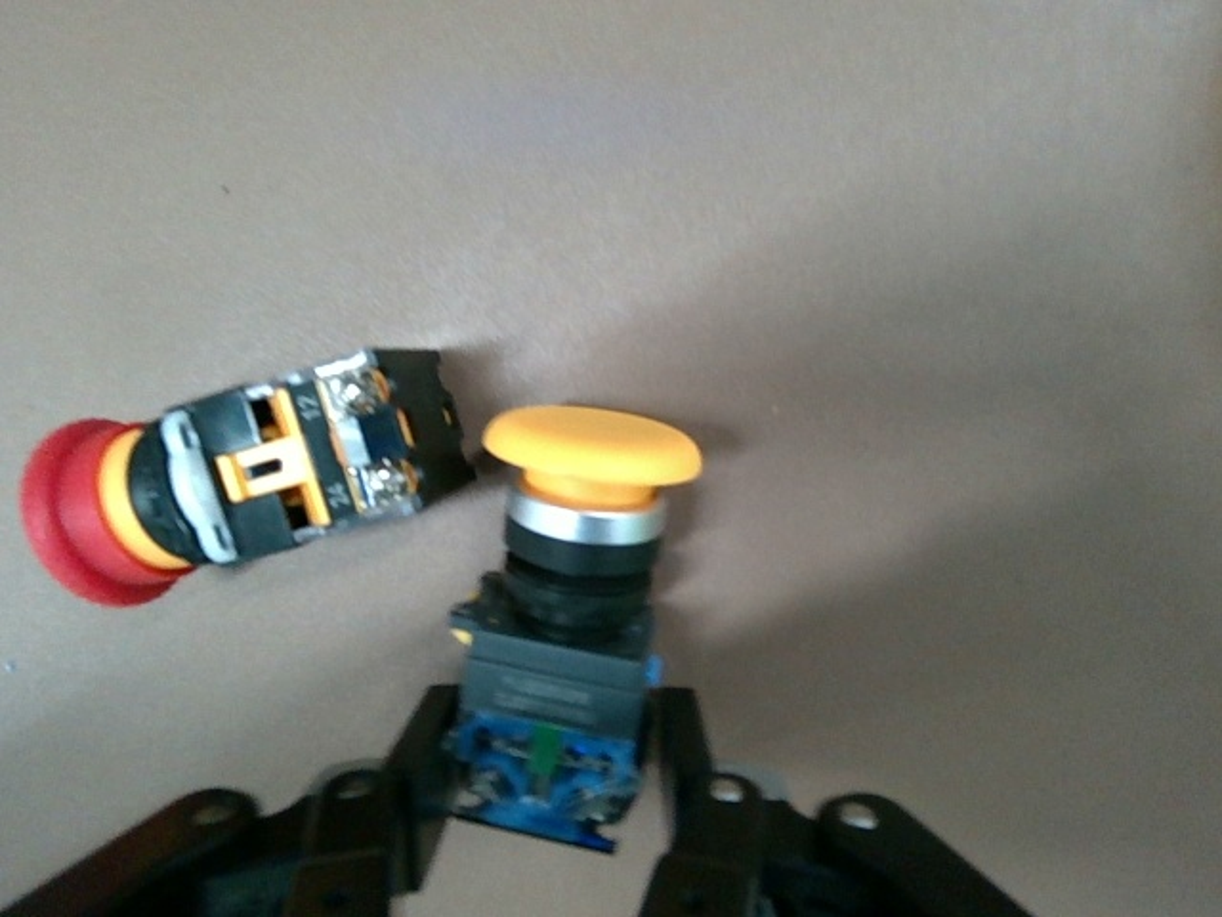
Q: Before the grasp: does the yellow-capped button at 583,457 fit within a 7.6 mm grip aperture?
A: No.
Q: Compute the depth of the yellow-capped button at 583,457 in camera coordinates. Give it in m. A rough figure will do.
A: 0.12
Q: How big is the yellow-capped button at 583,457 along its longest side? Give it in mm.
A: 33
